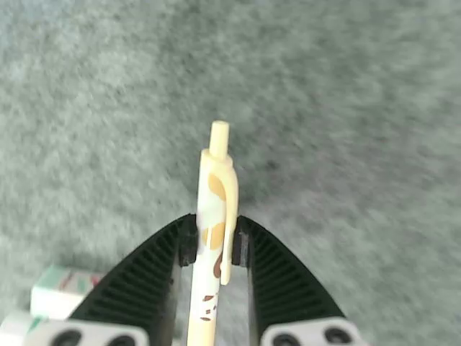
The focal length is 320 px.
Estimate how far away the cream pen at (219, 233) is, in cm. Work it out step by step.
Physical size ≈ 1.3 cm
Edges: (198, 232), (233, 235)
Apparent size = √((233 − 198)² + (235 − 232)²) = 35 px
Depth = focal length × physical size ÷ apparent size = 320 × 1.3 ÷ 35 = 11.9 cm
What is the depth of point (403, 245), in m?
0.14
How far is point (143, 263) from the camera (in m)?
0.10
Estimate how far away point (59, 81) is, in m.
0.11
